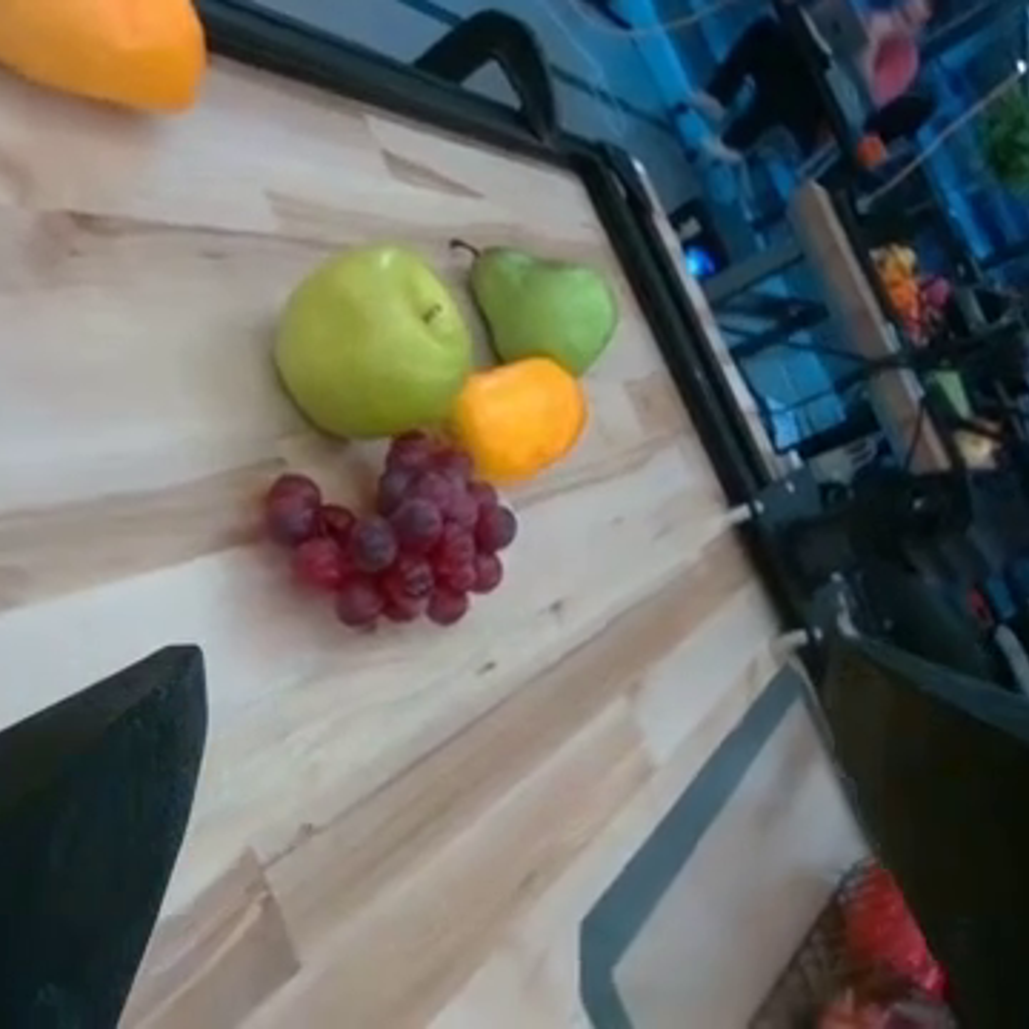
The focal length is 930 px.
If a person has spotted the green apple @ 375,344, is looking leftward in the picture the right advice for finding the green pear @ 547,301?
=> no
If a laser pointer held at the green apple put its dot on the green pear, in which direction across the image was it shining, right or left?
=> right
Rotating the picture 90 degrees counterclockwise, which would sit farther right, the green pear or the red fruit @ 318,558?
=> the red fruit
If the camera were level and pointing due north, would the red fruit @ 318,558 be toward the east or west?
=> west
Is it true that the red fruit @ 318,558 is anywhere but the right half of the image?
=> yes
